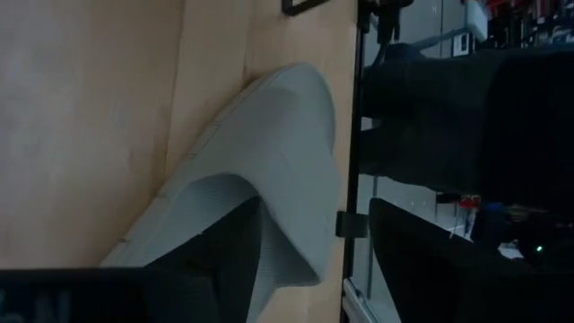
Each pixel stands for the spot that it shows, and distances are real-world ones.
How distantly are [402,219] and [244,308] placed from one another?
5.2 cm

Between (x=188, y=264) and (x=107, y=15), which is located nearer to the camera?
(x=188, y=264)

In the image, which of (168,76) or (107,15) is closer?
(107,15)

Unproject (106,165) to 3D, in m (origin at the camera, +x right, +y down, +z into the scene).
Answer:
(-0.087, 0.001, 0.137)

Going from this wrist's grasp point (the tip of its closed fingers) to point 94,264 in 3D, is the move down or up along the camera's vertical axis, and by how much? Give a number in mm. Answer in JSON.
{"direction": "down", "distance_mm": 27}

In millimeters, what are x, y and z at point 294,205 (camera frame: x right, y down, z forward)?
(3, 21, 146)

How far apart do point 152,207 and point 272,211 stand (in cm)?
6.0

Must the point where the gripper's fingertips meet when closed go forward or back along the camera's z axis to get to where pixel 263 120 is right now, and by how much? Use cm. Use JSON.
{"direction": "forward", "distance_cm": 4.5}

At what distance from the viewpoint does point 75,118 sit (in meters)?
0.13

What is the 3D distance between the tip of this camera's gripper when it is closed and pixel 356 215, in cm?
20.3

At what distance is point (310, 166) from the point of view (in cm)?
16.2

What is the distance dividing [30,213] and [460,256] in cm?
15.1

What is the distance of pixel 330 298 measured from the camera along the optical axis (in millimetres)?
277

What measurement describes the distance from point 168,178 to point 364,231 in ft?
0.72

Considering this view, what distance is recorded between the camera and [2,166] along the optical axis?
0.11m

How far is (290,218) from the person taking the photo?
0.461ft

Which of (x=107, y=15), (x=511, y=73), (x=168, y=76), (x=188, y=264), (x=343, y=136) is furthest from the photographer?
(x=511, y=73)

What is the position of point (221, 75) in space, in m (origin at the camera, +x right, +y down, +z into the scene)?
(-0.044, -0.057, 0.188)

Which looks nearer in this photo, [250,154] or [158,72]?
[250,154]

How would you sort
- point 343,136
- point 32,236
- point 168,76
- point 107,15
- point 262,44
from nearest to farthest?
1. point 32,236
2. point 107,15
3. point 168,76
4. point 262,44
5. point 343,136

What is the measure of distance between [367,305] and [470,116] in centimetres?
62.5

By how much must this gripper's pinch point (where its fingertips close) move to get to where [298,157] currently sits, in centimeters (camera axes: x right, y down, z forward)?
(-0.5, -2.3, 4.5)

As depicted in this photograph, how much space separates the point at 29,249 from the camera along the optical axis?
11.5 centimetres

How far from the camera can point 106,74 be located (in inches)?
5.39

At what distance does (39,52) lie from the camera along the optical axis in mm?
119

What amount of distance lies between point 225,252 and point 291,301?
0.633 ft

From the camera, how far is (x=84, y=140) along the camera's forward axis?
13.0 centimetres
